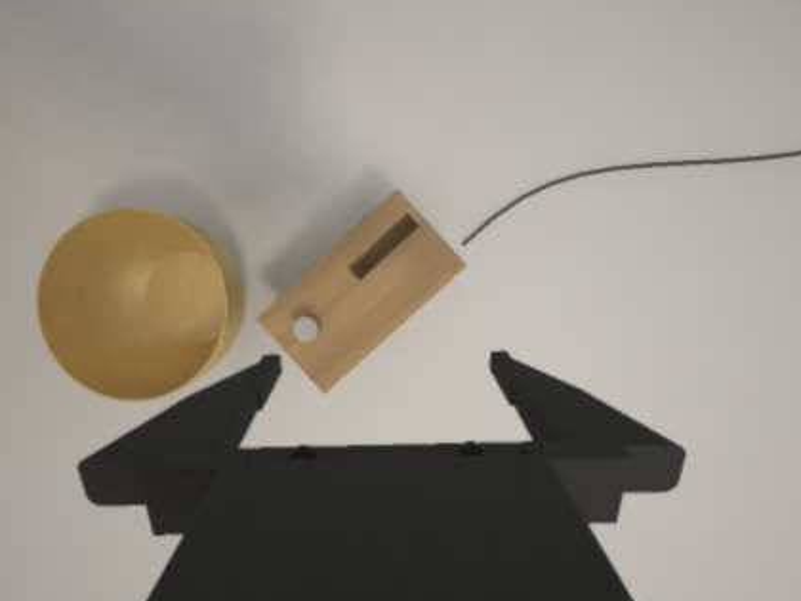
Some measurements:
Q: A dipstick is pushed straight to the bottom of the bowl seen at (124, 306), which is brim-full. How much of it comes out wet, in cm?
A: 6.0
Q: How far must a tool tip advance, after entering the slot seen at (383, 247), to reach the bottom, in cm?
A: 2.1
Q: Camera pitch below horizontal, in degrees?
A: 86
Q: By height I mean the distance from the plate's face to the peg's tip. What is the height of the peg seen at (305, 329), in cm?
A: 1.4
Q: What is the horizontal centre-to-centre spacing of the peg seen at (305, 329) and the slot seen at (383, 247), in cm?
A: 6.4
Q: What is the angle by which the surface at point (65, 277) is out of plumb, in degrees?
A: 5
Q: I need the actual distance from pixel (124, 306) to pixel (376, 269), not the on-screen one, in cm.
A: 19.9
